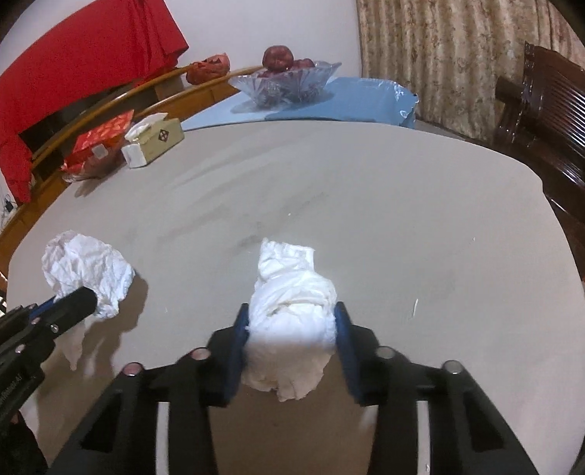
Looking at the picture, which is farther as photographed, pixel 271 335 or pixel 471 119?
pixel 471 119

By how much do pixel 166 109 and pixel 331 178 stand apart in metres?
1.082

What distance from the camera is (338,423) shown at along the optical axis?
3.42 inches

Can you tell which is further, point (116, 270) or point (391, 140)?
point (391, 140)

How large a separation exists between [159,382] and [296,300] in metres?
0.066

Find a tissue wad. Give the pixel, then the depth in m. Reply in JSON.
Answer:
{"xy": [292, 305], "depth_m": 0.101}

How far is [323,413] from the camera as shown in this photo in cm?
9.2

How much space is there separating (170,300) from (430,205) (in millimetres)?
227

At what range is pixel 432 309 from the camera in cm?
12.0

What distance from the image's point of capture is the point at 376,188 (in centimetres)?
21.0

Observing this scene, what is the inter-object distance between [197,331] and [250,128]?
0.361 m

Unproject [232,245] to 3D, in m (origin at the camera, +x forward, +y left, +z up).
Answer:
(0.185, 0.048, -0.006)

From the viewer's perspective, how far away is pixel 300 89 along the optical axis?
43.0 centimetres

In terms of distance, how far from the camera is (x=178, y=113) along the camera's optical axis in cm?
94.9

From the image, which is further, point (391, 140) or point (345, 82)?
point (345, 82)

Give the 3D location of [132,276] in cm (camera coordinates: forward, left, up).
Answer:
(14.1, 11.5, -2.7)

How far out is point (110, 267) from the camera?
4.98 inches

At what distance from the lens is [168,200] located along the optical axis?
10.25 inches
